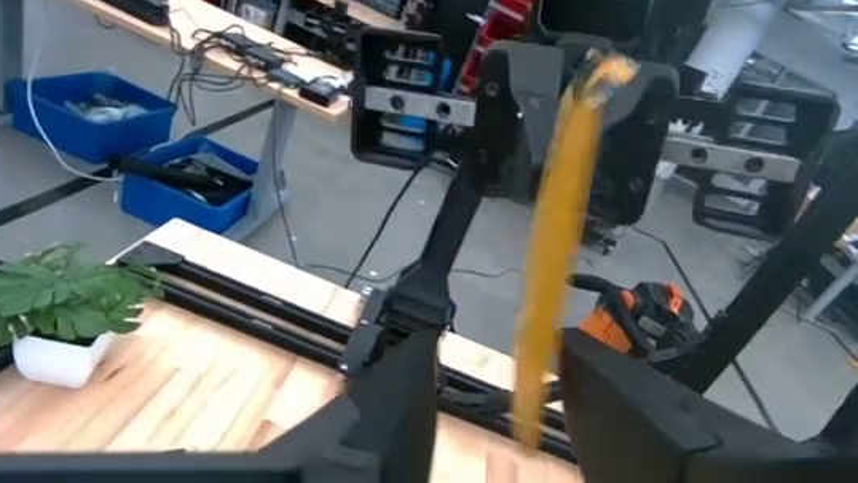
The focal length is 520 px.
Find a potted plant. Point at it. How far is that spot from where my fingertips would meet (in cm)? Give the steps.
Where the fingertips would meet: at (501, 354), depth ≈ 11.0 cm
Potted plant: at (55, 302), depth ≈ 45.4 cm
Forward = object depth − fingertip depth = 45.4 − 11.0 = 34.4 cm
Right of the fingertips ≈ -36.4 cm
Down from the fingertips ≈ 1.4 cm
Straight-line distance = √(forward² + right² + down²) = √(34.4² + (-36.4)² + 1.4²) = 50.1 cm
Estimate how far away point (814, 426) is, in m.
3.020
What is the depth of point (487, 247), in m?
3.291
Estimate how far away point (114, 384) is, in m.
0.546
